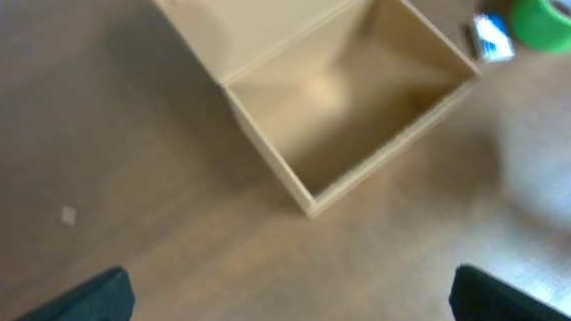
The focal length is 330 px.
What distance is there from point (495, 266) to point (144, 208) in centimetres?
38.8

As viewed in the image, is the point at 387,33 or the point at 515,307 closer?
the point at 515,307

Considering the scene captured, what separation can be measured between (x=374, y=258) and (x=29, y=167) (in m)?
0.409

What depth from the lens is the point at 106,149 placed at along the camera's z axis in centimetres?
39.2

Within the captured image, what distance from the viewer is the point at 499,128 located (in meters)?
0.376

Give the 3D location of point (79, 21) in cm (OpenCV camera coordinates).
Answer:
(-27.2, -18.4, 44.2)

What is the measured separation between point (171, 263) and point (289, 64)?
24.6 centimetres

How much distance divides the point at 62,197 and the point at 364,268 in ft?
1.142

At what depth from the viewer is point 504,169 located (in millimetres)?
363

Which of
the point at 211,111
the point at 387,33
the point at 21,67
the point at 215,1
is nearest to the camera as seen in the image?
the point at 215,1

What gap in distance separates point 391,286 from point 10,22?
58.0 centimetres

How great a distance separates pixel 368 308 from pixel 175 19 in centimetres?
35.1

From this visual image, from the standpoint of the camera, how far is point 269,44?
1.000 feet

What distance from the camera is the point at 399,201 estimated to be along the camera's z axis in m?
0.360

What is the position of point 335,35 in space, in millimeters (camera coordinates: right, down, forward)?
(53, -133, 349)

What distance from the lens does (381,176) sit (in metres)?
0.368

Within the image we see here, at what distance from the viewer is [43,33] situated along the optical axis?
43.9cm

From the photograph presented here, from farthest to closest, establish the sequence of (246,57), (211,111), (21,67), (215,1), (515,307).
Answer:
(21,67)
(211,111)
(215,1)
(246,57)
(515,307)

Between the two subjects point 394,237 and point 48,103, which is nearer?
point 394,237

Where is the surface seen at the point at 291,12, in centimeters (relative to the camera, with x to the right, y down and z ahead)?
(0.6, -14.2, 31.7)

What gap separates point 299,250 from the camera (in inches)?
13.83

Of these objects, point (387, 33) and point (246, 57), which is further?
point (387, 33)

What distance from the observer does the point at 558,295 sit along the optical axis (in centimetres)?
32.6
